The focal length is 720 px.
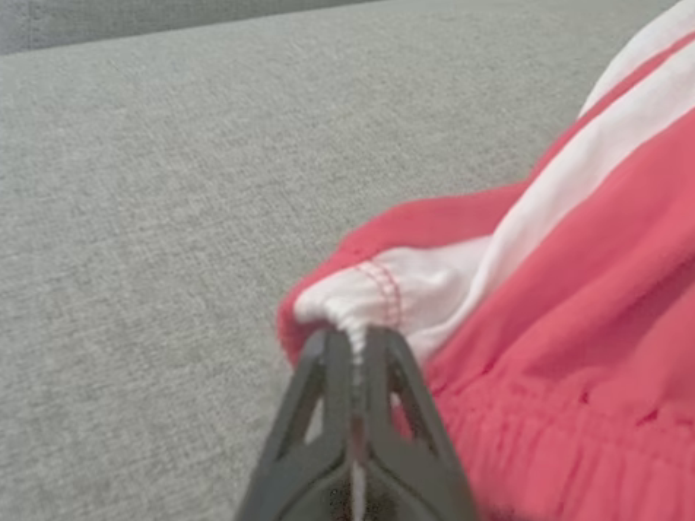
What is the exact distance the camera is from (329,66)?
0.240m

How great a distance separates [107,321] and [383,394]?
81mm

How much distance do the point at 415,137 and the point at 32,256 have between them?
10.7cm

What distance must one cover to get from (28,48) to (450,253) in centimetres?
38.0

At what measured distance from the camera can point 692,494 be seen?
0.084 meters

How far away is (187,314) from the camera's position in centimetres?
15.2

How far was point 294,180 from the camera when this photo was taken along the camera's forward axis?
18.8 centimetres

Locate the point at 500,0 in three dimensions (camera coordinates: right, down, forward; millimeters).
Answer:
(63, -108, 298)

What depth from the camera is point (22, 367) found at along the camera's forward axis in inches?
5.51

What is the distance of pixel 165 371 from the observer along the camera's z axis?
0.463 feet

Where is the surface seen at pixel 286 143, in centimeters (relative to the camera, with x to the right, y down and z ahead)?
(-1.7, -3.3, 20.3)

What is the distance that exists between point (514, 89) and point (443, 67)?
0.087 feet

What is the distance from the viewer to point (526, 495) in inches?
3.54

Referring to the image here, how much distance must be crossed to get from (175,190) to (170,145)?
0.022m

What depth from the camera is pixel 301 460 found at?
7.7 cm

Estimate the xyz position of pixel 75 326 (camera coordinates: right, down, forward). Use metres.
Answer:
(-0.056, 0.014, 0.148)

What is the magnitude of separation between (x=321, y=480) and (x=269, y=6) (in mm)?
417

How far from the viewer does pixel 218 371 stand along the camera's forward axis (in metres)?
0.142
